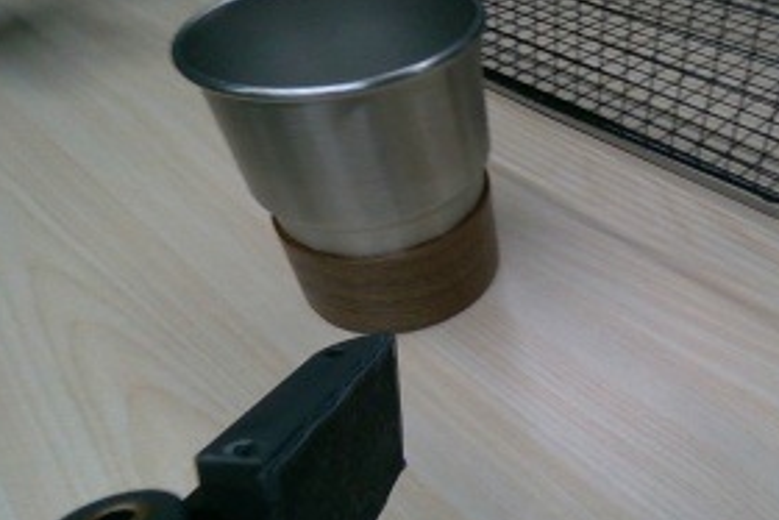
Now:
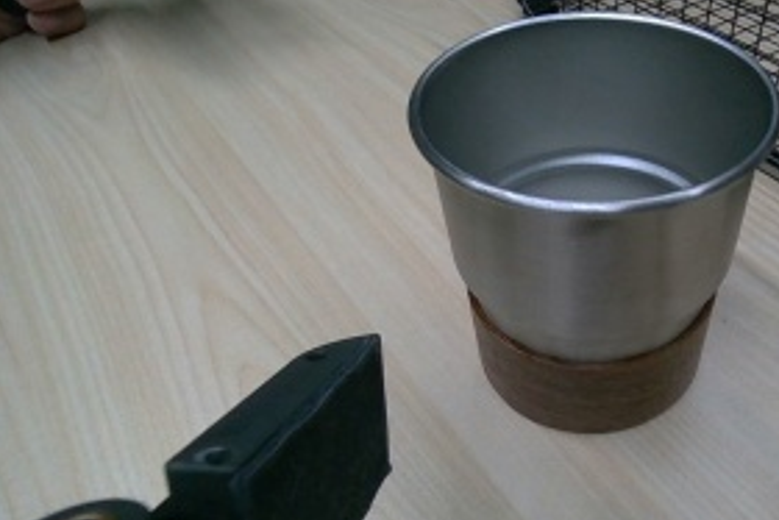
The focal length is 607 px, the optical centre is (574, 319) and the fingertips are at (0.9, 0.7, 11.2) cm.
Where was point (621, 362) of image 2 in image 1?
[407, 253]
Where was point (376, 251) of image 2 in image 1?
[210, 220]
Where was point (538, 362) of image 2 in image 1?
[331, 263]
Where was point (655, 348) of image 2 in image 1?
[438, 236]
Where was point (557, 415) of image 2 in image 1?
[364, 318]
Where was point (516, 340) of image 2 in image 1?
[315, 249]
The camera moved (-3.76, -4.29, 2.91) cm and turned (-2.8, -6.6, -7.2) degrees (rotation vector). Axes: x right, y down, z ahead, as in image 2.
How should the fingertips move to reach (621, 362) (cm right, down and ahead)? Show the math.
In image 1: (407, 253)
Lens distortion: small
With the camera's turn undone = (407, 253) rotated by (2.8, 6.6, 7.2) degrees = (490, 209)
Disparity in y = 209 - 362 = -153 px
Pixels from centre = 209 - 319 = -110 px
Depth = (focal length · move down - pixels from centre · move ahead) / disparity = (607 · (-4.29) - (-110) · 2.91) / (-153) = (-2604.03 - (-320.1)) / (-153) = -2283.93 / (-153) = 14.9 cm
Right of the camera = (x - centre x) · depth / focal length = (621 - 574) · 14.9 / 607 = 1.2 cm
Down from the camera = (y - centre y) · depth / focal length = (362 - 319) · 14.9 / 607 = 1.1 cm
Offset = (right, down, depth) - fingertips = (1.2, 1.1, 14.9) - (0.9, 0.7, 11.2) = (0.3, 0.4, 3.7) cm
Between the fingers? no
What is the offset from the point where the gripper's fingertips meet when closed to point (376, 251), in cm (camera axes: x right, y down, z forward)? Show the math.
In image 1: (210, 220)
Lens distortion: small
With the camera's turn undone = (210, 220) rotated by (2.8, 6.6, 7.2) degrees = (312, 157)
Disparity in y = 157 - 251 = -94 px
Pixels from centre = 157 - 319 = -162 px
Depth = (focal length · move down - pixels from centre · move ahead) / disparity = (607 · (-4.29) - (-162) · 2.91) / (-94) = (-2604.03 - (-471.42)) / (-94) = -2132.61 / (-94) = 22.7 cm
Right of the camera = (x - centre x) · depth / focal length = (376 - 574) · 22.7 / 607 = -7.4 cm
Down from the camera = (y - centre y) · depth / focal length = (251 - 319) · 22.7 / 607 = -2.5 cm
Offset = (right, down, depth) - fingertips = (-7.4, -2.5, 22.7) - (0.9, 0.7, 11.2) = (-8.3, -3.2, 11.5) cm
Between the fingers? no
